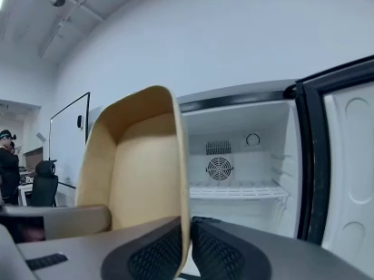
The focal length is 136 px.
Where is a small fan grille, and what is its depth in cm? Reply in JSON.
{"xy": [219, 168], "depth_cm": 46.7}
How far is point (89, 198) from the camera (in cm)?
13.0
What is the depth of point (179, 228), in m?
0.090
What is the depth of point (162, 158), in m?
0.142
